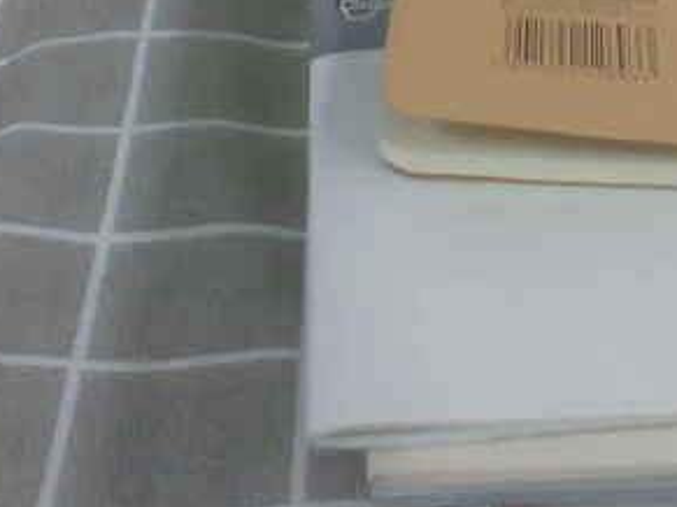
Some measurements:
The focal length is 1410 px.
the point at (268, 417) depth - 284 millimetres
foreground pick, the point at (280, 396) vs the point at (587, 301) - the point at (587, 301)
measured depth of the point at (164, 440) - 282 millimetres
